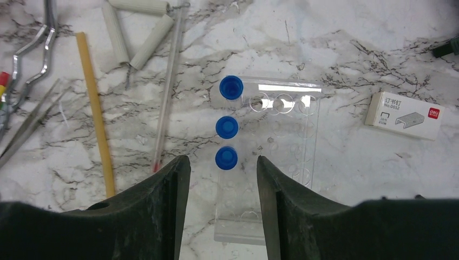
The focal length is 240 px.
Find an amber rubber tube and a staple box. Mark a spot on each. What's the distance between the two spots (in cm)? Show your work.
Amber rubber tube: at (82, 43), depth ≈ 21.7 cm
Staple box: at (402, 115), depth ≈ 19.7 cm
Difference in the image plane ≈ 29.3 cm
Depth difference = 21.7 - 19.7 = 2.0 cm
Straight-line distance = sqrt(difference in the image plane^2 + depth difference^2) = sqrt(29.3^2 + 2.0^2) = 29.4 cm
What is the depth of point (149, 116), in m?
0.220
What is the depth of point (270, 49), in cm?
21.4
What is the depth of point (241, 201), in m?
0.221
